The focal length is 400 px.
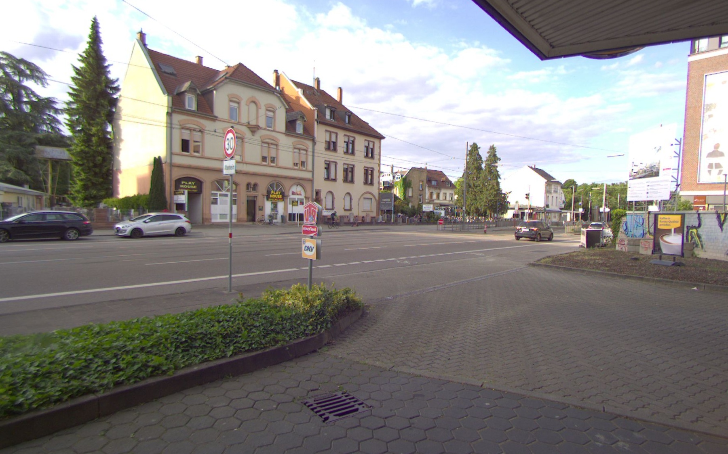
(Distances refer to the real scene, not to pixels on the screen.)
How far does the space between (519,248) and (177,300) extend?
17086 millimetres

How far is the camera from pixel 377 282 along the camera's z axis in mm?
9975

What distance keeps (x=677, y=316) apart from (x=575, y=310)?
1454 millimetres

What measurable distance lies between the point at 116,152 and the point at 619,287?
43.6 metres

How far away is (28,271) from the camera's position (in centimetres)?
986

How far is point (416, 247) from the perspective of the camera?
1949 centimetres

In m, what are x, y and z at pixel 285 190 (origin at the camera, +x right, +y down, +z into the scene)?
(-8.32, -3.66, 41.95)

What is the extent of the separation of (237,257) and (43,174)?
66.1m

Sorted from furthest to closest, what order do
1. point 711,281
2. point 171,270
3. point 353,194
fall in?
point 353,194 > point 171,270 > point 711,281

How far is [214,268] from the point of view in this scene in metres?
11.6

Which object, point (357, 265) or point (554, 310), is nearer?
point (554, 310)

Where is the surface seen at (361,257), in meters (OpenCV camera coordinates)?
(-0.09, 1.12, 15.00)

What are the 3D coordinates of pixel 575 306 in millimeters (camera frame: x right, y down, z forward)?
(3779, 1365, 7136)

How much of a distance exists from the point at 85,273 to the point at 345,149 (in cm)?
4067

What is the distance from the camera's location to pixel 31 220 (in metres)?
19.9

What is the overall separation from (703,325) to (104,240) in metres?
22.2

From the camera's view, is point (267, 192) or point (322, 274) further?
point (267, 192)

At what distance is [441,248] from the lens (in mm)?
19470

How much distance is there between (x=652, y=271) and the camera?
9998 mm

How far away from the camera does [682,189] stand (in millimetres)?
33150

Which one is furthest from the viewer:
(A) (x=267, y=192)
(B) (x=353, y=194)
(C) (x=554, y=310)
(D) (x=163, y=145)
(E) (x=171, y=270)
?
(B) (x=353, y=194)

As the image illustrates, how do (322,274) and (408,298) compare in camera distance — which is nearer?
(408,298)

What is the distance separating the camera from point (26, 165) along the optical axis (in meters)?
60.4
